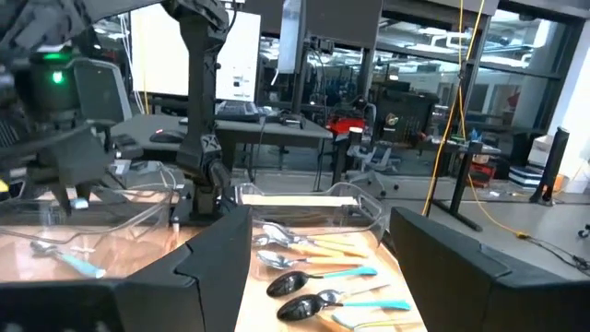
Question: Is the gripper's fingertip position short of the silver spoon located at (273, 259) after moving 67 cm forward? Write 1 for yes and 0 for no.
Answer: 0

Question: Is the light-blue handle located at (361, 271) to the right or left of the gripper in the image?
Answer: right

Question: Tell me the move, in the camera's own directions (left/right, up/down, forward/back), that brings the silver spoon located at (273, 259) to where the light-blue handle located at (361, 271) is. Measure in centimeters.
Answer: right 14.9, down 2.5 and forward 1.3

